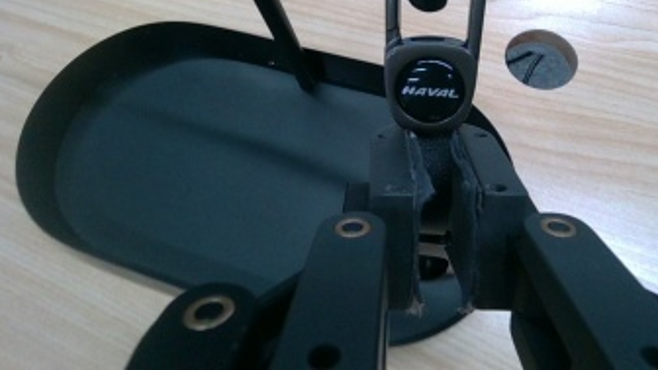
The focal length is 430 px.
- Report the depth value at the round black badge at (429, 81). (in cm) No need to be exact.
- 10 cm
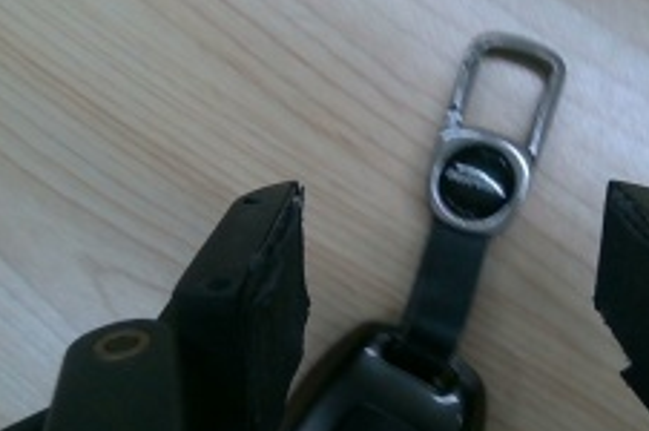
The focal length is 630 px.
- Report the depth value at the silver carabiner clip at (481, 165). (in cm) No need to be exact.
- 13 cm
